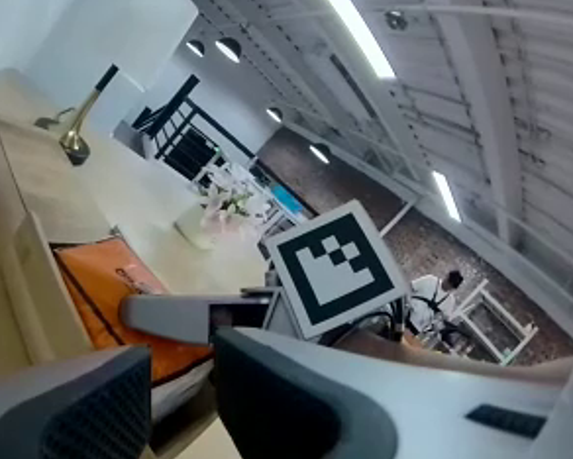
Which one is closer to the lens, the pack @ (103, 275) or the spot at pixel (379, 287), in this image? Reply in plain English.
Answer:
Of the pack @ (103, 275) and the spot at pixel (379, 287), the one in front from the camera's view is the spot at pixel (379, 287).
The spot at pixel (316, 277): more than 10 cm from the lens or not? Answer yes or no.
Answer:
yes
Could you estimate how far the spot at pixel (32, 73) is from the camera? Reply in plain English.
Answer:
In this image, the depth of the spot at pixel (32, 73) is roughly 69.0 cm.
